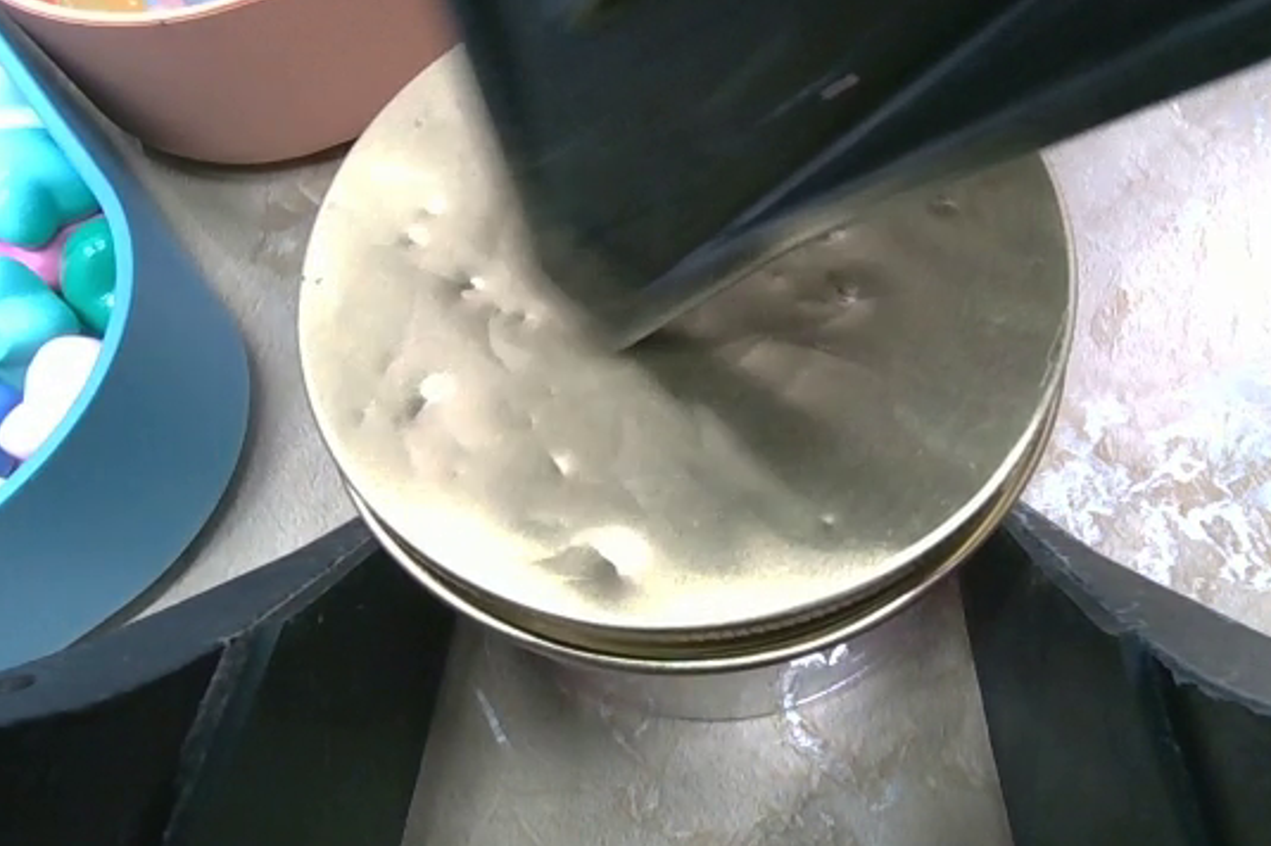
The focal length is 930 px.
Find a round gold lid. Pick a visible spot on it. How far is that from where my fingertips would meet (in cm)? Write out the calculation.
Where the fingertips would meet: pixel (715, 508), depth: about 14.8 cm
Round gold lid: pixel (737, 476), depth: about 8.6 cm
Forward = object depth - fingertip depth = 8.6 - 14.8 = -6.2 cm
Right of the fingertips: about 0.6 cm
Down from the fingertips: about -1.3 cm
Distance = sqrt(forward^2 + right^2 + down^2) = sqrt((-6.2)^2 + 0.6^2 + (-1.3)^2) = 6.4 cm
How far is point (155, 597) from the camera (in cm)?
14.4
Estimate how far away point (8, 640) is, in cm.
12.1
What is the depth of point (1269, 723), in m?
0.06
